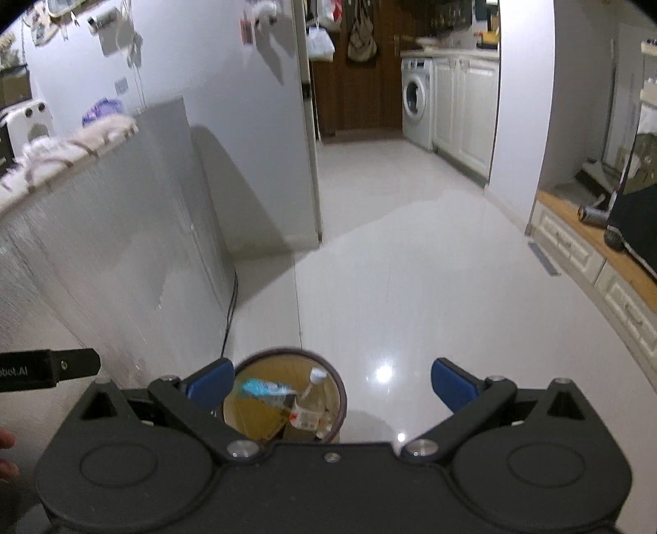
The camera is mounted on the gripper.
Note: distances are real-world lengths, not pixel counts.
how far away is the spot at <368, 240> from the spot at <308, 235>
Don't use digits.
Twenty-eight centimetres
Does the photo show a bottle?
Yes
